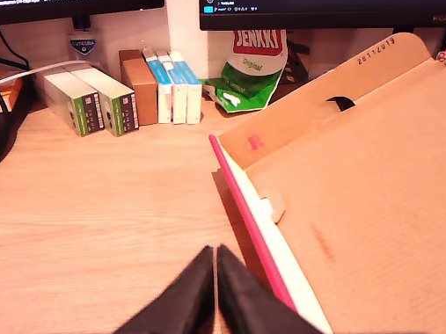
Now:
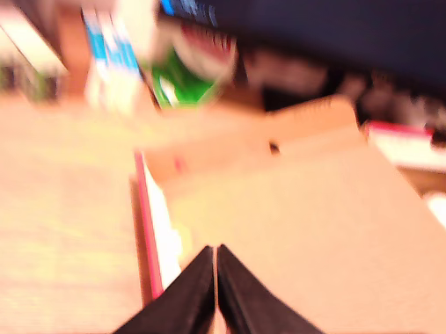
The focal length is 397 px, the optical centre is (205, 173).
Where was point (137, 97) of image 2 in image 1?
[206, 112]
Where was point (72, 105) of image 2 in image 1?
[150, 131]
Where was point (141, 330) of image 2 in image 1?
on the gripper
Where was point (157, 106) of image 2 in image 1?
[225, 115]
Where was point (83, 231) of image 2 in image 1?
[177, 218]
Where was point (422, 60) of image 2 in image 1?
out of view
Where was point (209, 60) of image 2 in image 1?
[264, 62]
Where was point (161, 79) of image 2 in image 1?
[225, 94]
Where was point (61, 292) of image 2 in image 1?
[166, 268]
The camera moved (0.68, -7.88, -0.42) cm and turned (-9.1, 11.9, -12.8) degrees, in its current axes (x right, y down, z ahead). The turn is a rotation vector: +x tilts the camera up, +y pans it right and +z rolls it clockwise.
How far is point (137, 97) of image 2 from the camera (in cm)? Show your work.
In image 1: (206, 112)
Lens distortion: small
Corrected for the turn = (206, 112) rotated by (9.1, -11.9, 12.8) degrees = (143, 36)
Disparity in y = 36 - 97 = -61 px
Pixels from centre = 36 - 173 = -137 px
Depth = (focal length * move down - pixels from centre * move ahead) / disparity = (397 * (-7.88) - (-137) * (-0.42)) / (-61) = (-3128.36 - 57.54) / (-61) = -3185.9 / (-61) = 52.2 cm
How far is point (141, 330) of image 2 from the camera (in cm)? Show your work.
In image 1: it moves with the camera, so can't triangulate
Estimated depth ≈ 8.1 cm
